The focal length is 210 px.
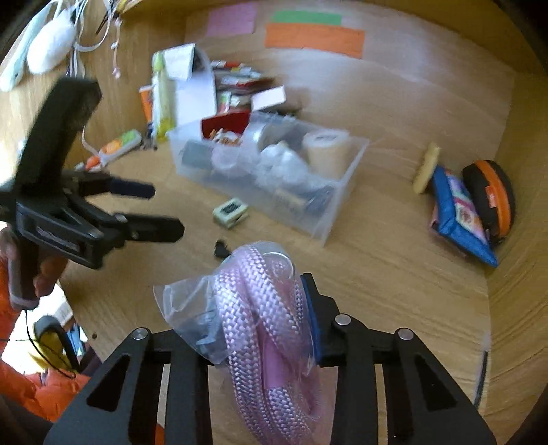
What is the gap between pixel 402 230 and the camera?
25.1 centimetres

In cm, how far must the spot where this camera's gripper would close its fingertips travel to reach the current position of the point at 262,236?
10.4

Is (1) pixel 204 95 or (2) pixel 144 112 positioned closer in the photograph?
(1) pixel 204 95

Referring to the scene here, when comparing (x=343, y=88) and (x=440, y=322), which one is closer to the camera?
(x=440, y=322)

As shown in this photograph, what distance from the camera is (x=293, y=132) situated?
1.069 feet

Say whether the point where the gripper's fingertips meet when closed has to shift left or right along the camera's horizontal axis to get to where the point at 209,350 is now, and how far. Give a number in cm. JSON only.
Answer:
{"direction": "left", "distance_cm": 2.2}

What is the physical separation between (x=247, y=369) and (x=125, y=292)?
17.0cm

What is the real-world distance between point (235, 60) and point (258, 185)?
385 mm

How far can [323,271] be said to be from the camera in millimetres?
201

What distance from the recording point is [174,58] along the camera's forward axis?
0.275 m

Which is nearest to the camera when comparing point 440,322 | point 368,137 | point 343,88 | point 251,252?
point 251,252

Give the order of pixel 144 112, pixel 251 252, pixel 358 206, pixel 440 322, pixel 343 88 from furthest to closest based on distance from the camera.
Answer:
pixel 144 112 > pixel 343 88 > pixel 358 206 > pixel 440 322 > pixel 251 252

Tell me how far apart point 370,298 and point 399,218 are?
15.3 centimetres

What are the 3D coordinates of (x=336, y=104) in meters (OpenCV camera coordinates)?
(0.130, -0.243, 0.353)

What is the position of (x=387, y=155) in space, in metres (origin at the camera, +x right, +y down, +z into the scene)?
(0.234, -0.144, 0.360)

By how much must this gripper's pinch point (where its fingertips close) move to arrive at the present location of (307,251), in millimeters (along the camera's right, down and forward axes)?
(37, -12, 88)

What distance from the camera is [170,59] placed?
0.287m

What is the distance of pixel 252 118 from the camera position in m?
0.350

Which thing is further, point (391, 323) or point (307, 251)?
point (307, 251)

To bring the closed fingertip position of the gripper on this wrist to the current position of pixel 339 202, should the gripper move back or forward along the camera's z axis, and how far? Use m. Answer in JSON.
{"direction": "forward", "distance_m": 0.053}

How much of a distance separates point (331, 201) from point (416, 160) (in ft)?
0.971

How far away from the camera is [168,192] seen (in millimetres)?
276

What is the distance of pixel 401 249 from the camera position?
226 mm

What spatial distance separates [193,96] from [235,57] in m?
0.152

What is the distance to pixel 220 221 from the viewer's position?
0.748 ft

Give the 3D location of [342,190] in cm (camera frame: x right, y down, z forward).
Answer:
(6.1, -3.1, 17.2)

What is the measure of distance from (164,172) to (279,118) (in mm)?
214
